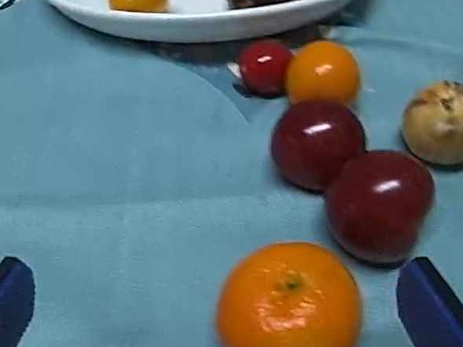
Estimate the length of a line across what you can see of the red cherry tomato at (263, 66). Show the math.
Real size ≈ 3.1 cm
Edge pixels: (256, 96), (270, 40)
Size in pixels = √((270 − 256)² + (96 − 40)²) = 58 px
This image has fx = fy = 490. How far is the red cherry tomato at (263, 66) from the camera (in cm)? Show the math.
Depth = focal length × real size / size in pixels = 490 × 3.1 / 58 = 26.2 cm
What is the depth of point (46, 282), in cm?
17.3
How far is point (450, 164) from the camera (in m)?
0.203
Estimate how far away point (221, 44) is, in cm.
29.3
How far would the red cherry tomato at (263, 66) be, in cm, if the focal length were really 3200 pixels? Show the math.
Depth = focal length × real size / size in pixels = 3200 × 3.1 / 58 = 171.0 cm
